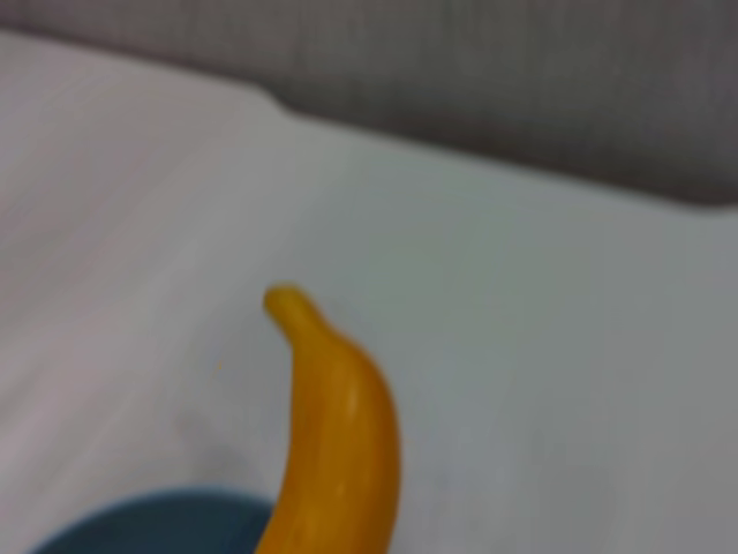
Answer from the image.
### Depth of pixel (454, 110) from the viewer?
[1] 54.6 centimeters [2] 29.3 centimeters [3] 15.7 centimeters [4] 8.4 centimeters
[1] 54.6 centimeters

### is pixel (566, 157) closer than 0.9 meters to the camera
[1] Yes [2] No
[1] Yes

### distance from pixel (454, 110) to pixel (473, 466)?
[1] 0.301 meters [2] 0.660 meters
[1] 0.301 meters

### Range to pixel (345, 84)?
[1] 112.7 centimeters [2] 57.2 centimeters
[2] 57.2 centimeters

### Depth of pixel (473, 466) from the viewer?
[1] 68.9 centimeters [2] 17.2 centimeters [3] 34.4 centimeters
[3] 34.4 centimeters

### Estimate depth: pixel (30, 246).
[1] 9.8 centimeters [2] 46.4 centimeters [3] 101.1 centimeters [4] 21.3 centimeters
[2] 46.4 centimeters

